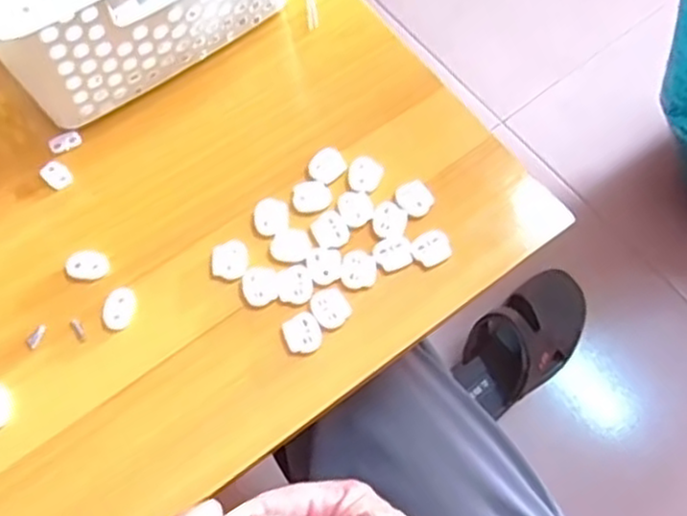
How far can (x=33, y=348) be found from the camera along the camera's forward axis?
40.3 centimetres

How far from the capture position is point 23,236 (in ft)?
1.411

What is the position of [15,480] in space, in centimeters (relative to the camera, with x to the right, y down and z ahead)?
(-17.0, 11.6, 37.9)

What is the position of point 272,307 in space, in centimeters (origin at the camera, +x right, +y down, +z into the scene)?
(-4.1, 2.8, 41.3)

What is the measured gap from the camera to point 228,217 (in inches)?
17.01

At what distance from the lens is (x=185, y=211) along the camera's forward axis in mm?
435

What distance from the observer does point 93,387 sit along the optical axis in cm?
39.9

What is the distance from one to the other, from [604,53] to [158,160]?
736 mm

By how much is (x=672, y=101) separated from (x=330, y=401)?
1.982 ft

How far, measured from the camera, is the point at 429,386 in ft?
1.662

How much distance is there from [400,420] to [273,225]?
0.521ft

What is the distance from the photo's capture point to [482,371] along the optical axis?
2.912ft

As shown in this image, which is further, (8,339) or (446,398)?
(446,398)

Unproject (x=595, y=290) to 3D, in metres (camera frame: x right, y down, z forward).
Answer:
(0.361, 0.046, 1.045)

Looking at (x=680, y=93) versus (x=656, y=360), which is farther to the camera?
(x=656, y=360)

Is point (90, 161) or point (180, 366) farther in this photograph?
point (90, 161)

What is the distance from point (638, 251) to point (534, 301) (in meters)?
0.200

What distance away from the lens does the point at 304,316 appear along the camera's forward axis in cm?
41.1

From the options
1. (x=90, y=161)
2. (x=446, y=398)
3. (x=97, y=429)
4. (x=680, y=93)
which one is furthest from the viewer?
(x=680, y=93)

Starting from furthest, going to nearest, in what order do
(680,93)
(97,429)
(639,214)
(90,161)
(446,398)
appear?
(639,214) > (680,93) > (446,398) > (90,161) > (97,429)

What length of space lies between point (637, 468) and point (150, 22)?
37.73 inches

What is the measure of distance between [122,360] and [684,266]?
80.5cm

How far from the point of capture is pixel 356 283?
0.419m
